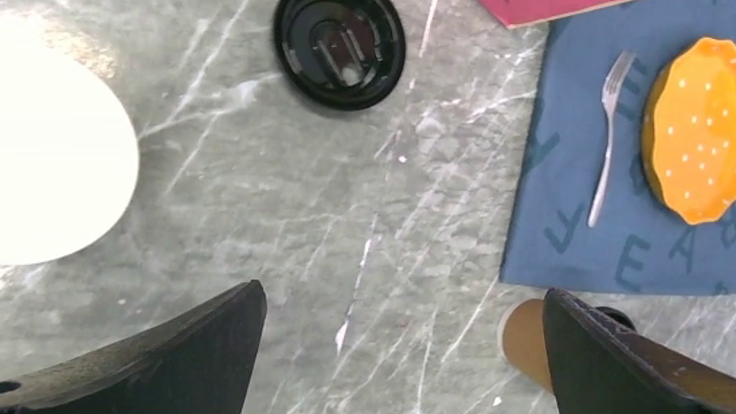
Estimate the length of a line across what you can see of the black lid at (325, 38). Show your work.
Actual span ~ 8.8 cm
Edges: (274, 38), (404, 38)
Span in the image = 404 - 274 = 130 px
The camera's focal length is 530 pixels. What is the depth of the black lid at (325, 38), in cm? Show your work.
Distance from the camera = focal length * actual span / span in the image = 530 * 8.8 / 130 = 35.9 cm
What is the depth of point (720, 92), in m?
0.582
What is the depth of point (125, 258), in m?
0.311
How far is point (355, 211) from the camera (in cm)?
38.4
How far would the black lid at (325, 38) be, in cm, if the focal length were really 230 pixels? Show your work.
Distance from the camera = focal length * actual span / span in the image = 230 * 8.8 / 130 = 15.6 cm
